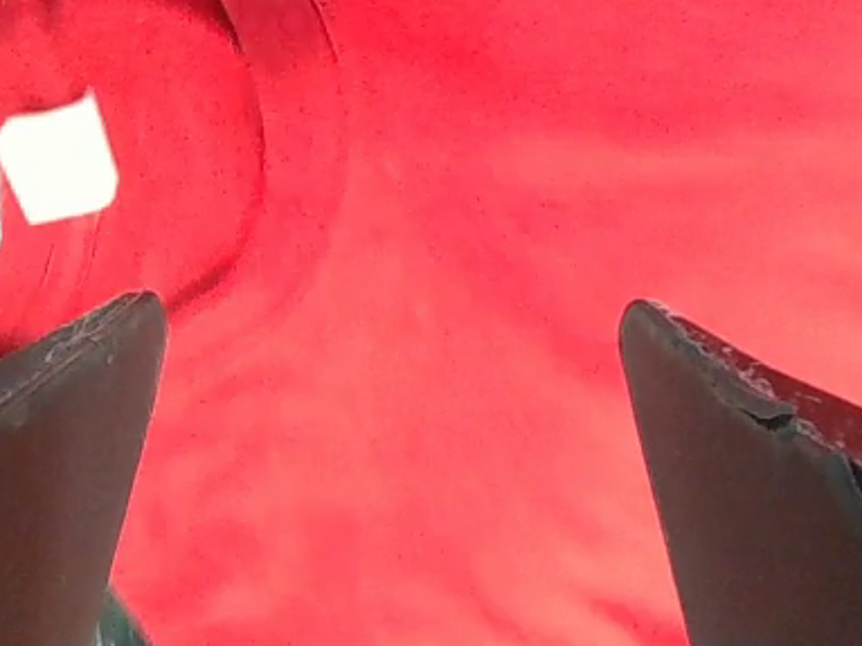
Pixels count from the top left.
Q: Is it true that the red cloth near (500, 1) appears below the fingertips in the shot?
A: Nope.
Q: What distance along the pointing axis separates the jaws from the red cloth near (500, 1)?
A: 0.095 meters in the pointing direction.
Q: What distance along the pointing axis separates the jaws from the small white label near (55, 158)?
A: 0.060 meters in the pointing direction.
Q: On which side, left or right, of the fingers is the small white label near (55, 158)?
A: Left, that's it.
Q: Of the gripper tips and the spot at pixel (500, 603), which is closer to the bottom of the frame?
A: The spot at pixel (500, 603) is nearer the bottom of the frame than the gripper tips.
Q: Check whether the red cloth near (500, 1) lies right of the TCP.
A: Yep.
